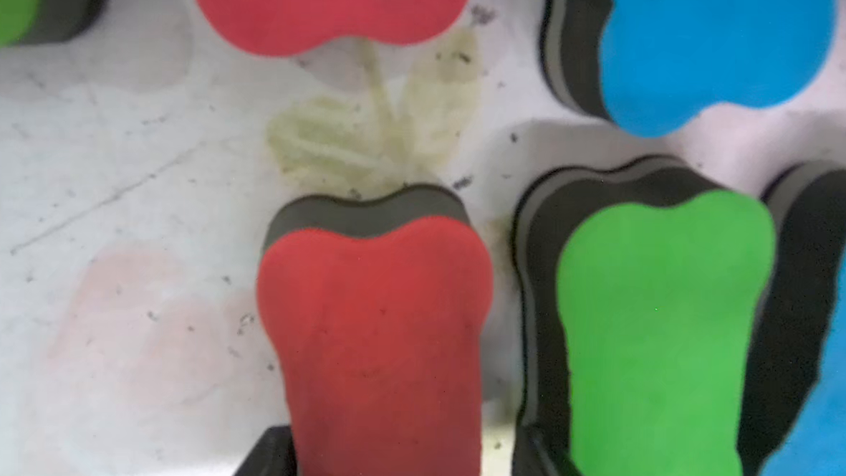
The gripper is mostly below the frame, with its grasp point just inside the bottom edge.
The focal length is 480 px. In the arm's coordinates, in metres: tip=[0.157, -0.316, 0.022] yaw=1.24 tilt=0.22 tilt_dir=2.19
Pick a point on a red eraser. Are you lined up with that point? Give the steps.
Red eraser: at (382, 378)
Spot straight below the gripper: (405, 453)
Gap right in the picture ≈ -0.005 m
Gap up in the picture ≈ 0.021 m
Picture right, in the arm's axes = (cos(yaw), sin(yaw)) = (cos(1.24), sin(1.24)) = (0.325, 0.946)
Picture up, in the arm's axes = (-sin(yaw), cos(yaw)) = (-0.946, 0.325)
Move = gap right × picture right + gap up × picture up = -0.005 × (0.325, 0.946) + 0.021 × (-0.946, 0.325) = (-0.021, 0.002) m
Target = tip + move = (0.157, -0.316) + (-0.021, 0.002) = (0.136, -0.314) m
Length of the move = √((-0.021)² + 0.002²) = 0.021 m
Lined up (within 0.02 m)? 0.021 ≥ 0.02, so no
